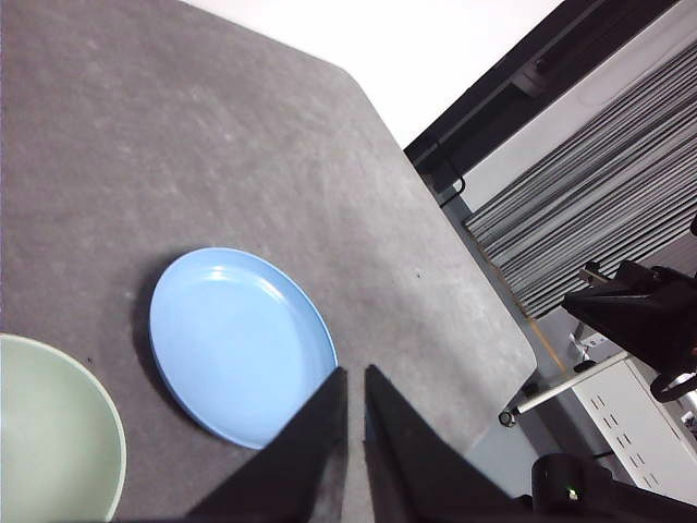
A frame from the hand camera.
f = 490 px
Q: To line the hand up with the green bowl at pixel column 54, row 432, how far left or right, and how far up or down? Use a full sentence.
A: For a straight-on approach to the green bowl at pixel column 54, row 432, shift the end effector 19.0 centimetres to the left and 13.8 centimetres down.
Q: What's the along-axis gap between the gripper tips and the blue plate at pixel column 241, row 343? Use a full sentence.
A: Counting only the direction the gripper points, the blue plate at pixel column 241, row 343 is ahead of the jaw tips by 29.9 centimetres.
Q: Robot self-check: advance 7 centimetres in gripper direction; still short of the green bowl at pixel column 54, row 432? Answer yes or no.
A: yes
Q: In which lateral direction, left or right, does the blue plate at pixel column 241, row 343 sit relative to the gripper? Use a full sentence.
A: Relative to my fingers, the blue plate at pixel column 241, row 343 is on my left.
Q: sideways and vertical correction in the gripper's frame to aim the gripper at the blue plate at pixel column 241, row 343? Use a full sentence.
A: The in-plane displacement from the gripper axis to the blue plate at pixel column 241, row 343 amounts to 10.9 centimetres to the left and 16.1 centimetres down.
